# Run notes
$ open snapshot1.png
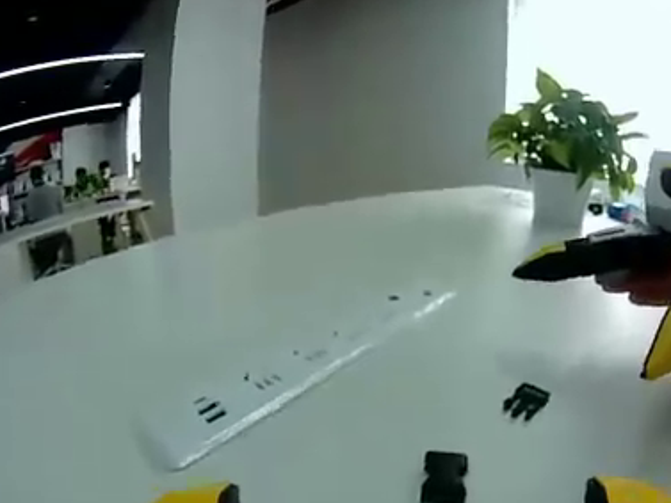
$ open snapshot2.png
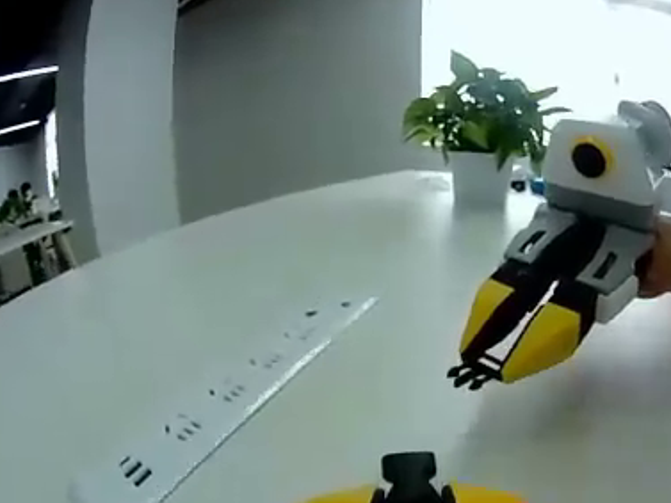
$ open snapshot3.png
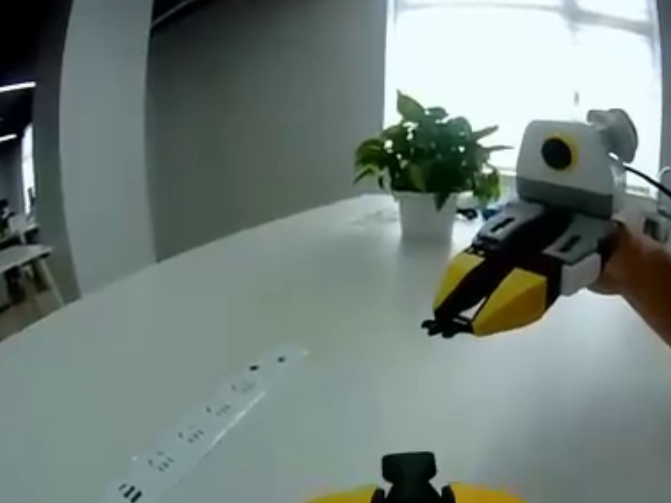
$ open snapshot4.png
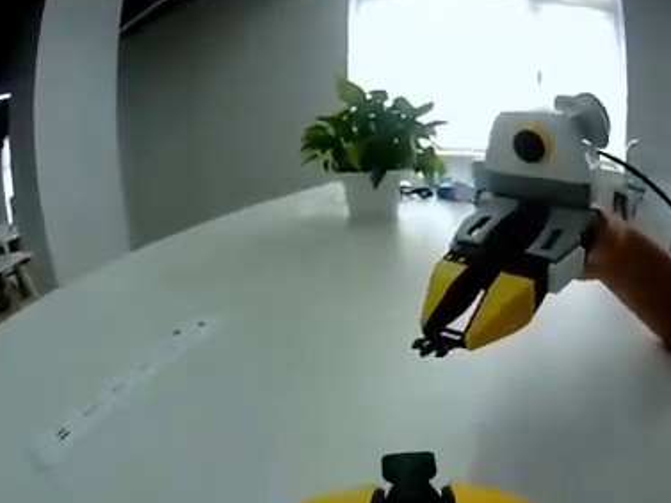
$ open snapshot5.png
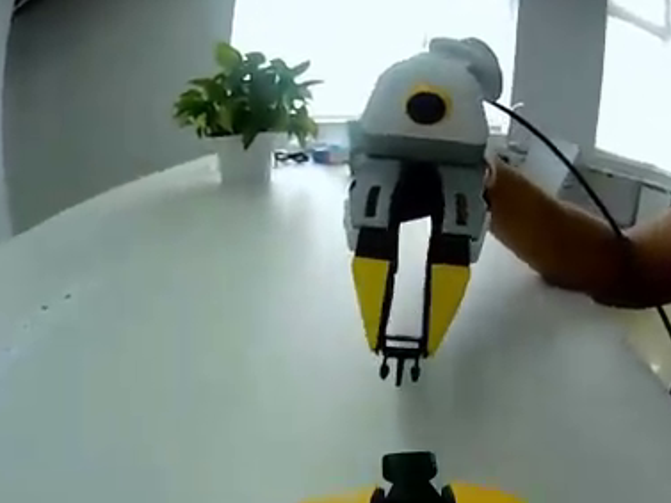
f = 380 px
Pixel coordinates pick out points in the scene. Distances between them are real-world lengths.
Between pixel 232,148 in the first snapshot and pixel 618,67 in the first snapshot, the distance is 2.51 m.
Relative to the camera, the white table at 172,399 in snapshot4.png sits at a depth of 0.32 m.
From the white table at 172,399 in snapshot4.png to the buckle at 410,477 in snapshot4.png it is 0.28 m.
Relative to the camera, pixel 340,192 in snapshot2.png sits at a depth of 1.11 m.
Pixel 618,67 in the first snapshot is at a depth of 1.57 m.
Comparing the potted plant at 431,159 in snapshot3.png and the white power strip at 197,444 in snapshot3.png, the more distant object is the potted plant.
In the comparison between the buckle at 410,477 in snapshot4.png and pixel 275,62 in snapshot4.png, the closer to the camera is the buckle at 410,477 in snapshot4.png.
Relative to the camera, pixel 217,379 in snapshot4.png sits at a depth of 0.35 m.
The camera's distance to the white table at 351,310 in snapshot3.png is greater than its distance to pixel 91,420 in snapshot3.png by 0.23 m.
